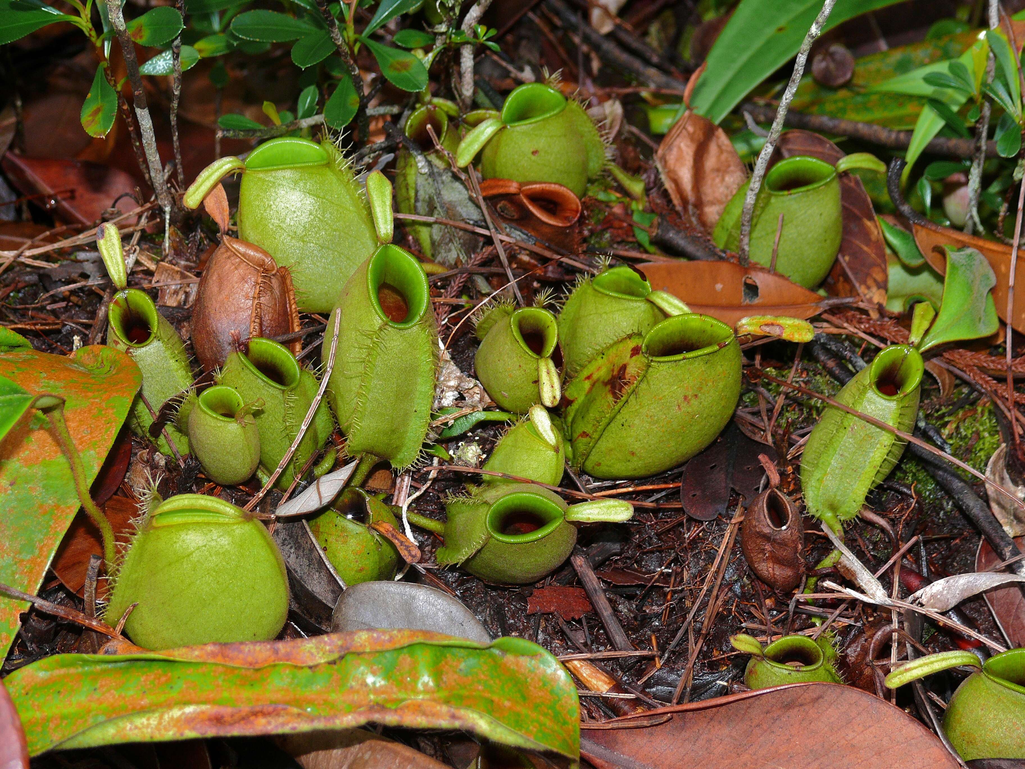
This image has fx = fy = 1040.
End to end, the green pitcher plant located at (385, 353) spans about 8.4 cm.
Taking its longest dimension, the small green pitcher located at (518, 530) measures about 5.3 cm.
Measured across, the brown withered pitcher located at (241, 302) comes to 3.4 cm.
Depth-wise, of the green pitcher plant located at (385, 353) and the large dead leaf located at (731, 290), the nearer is the green pitcher plant.
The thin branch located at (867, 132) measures 0.6 cm across.
